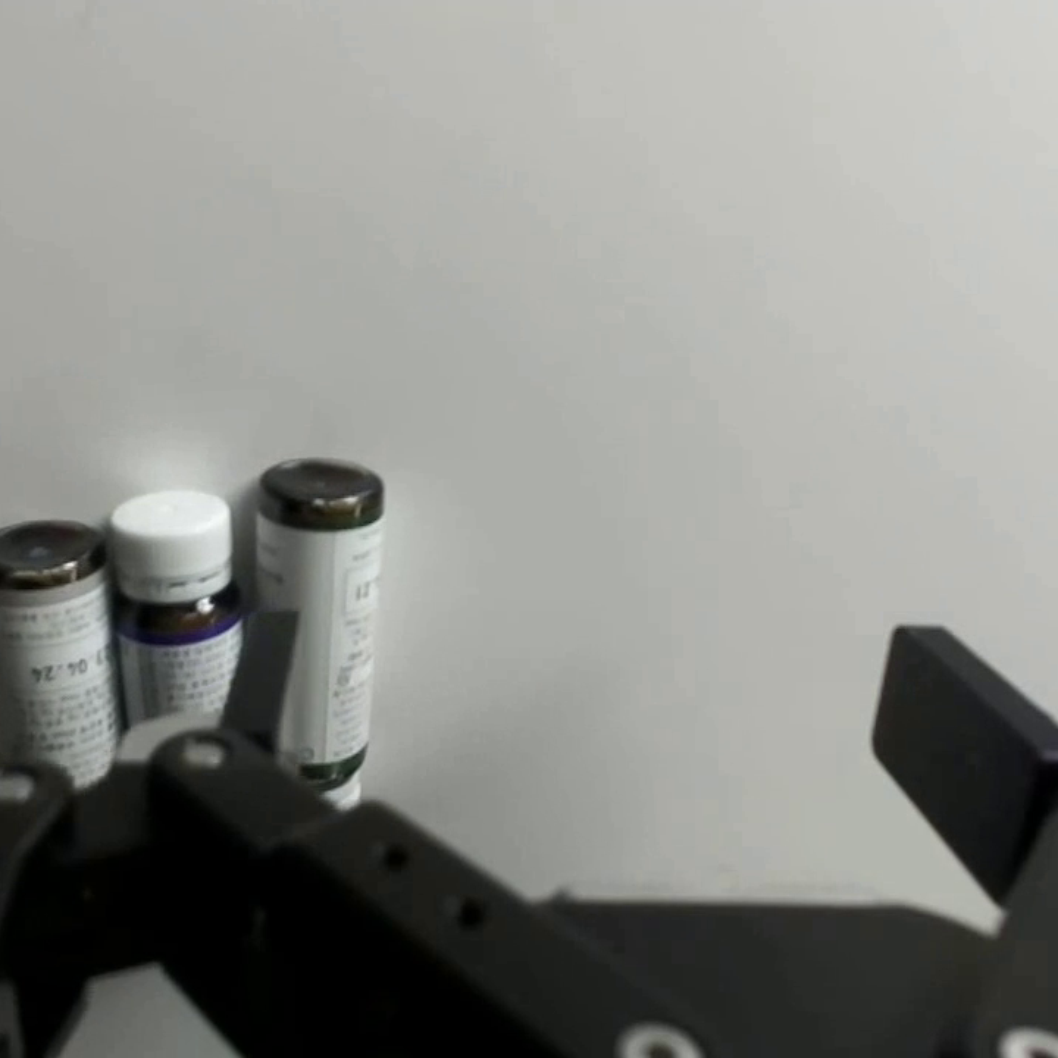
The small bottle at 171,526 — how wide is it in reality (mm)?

Just about 23 mm.

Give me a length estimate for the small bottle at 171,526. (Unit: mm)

It's about 41 mm long.

